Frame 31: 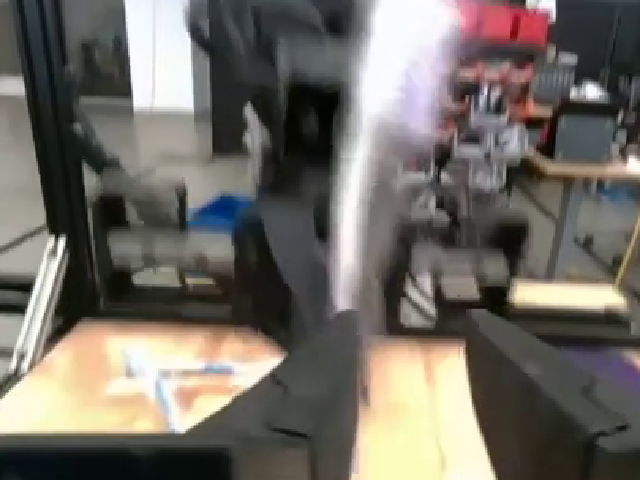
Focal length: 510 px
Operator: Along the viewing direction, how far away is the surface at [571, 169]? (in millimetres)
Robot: Looks like 1955 mm.
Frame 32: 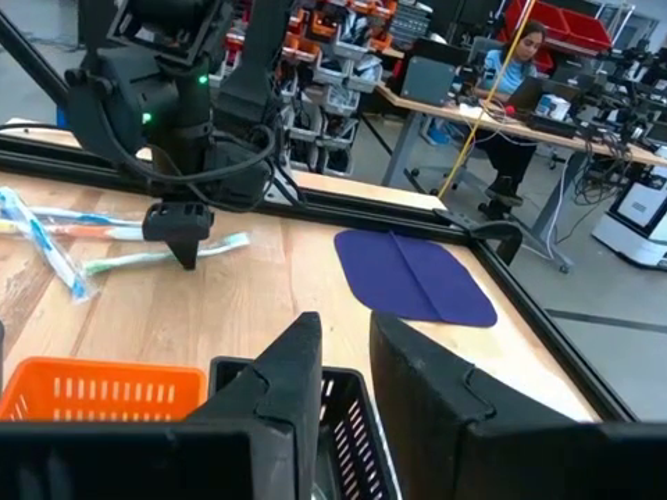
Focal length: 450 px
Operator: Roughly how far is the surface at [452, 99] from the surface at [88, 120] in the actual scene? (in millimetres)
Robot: I get 2320 mm.
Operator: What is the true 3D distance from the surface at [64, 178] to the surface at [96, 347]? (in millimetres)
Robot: Close to 298 mm.
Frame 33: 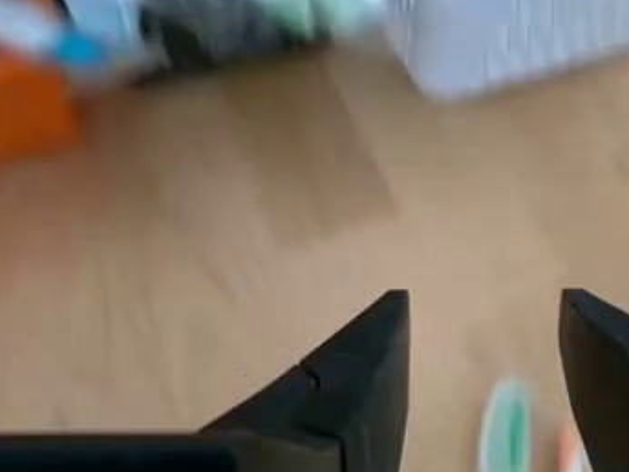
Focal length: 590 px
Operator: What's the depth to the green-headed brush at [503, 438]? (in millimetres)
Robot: Estimated at 180 mm.
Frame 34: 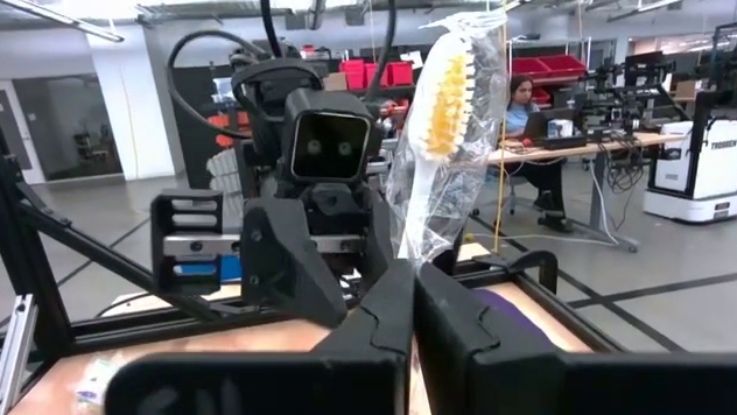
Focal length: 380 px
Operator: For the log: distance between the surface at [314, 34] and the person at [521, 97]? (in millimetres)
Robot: Roughly 2842 mm.
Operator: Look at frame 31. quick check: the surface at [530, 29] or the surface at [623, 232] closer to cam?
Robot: Going with the surface at [530, 29].
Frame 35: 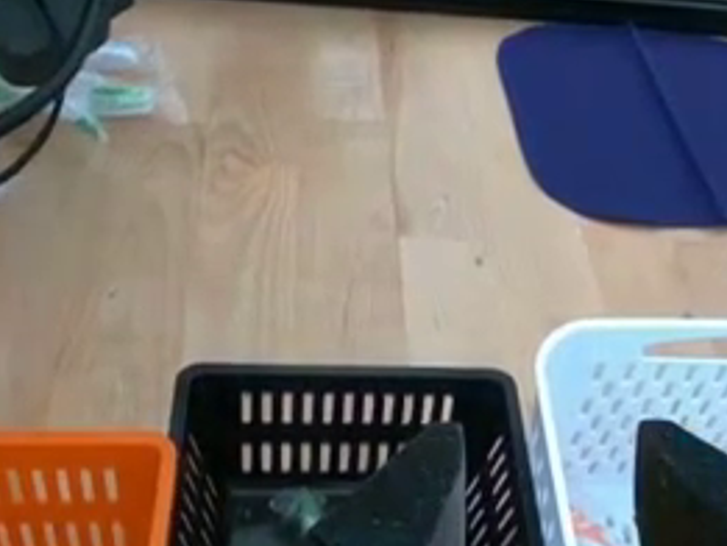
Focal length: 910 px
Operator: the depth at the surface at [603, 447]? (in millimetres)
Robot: Approximately 317 mm.
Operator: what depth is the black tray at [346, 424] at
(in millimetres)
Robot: About 312 mm from the camera.
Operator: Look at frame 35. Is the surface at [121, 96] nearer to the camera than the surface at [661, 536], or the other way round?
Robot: The surface at [661, 536] is the nearer one.
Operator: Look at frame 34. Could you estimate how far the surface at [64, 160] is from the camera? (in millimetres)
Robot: I'd say 4854 mm.
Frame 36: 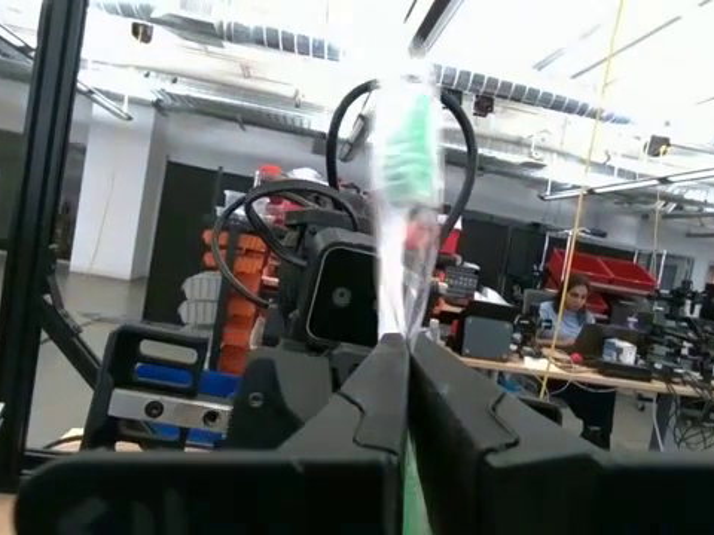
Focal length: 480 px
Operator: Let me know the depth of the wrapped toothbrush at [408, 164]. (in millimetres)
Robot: Approximately 115 mm.
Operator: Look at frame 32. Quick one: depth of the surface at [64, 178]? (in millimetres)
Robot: Looks like 542 mm.
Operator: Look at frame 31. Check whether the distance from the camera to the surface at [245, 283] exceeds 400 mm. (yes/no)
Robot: no
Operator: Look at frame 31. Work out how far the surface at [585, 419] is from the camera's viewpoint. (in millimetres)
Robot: Estimated at 58 mm.
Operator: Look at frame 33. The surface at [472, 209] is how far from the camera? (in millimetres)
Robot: The depth is 216 mm.
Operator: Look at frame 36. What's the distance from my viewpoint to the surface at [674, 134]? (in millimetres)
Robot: It's roughly 4257 mm from the lens.
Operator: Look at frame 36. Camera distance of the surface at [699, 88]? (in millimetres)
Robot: About 3979 mm from the camera.
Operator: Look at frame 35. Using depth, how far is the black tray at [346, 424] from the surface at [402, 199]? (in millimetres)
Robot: Close to 163 mm.
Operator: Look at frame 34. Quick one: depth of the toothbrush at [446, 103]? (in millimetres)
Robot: About 95 mm.
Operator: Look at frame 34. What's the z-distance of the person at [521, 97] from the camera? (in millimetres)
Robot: Approximately 3004 mm.
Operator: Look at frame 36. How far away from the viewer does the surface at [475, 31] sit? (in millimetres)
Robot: It's 3702 mm away.
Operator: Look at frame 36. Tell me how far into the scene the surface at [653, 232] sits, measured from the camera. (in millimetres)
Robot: The camera is 5001 mm from the surface at [653, 232].
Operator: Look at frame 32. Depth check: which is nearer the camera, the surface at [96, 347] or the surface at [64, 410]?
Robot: The surface at [64, 410] sits closer.
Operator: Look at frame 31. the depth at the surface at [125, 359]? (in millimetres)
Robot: It's about 574 mm away.
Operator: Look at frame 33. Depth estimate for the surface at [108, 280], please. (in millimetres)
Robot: Somewhere near 209 mm.
